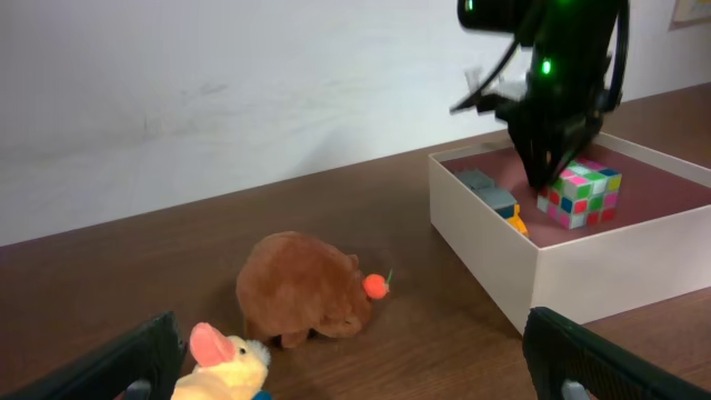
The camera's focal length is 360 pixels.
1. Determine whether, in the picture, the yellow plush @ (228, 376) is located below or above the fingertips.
below
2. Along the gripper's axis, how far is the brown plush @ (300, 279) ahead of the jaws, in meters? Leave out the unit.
0.157
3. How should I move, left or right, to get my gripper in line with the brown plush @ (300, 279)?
left
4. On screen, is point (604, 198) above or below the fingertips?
above
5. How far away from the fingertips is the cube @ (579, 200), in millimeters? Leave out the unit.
375
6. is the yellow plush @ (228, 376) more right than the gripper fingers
no
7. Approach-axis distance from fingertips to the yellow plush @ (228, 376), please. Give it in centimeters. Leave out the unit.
9.4
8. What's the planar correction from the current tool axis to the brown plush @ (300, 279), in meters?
left by 0.044, down by 0.108
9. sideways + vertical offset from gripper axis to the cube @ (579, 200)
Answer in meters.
right by 0.237, down by 0.096
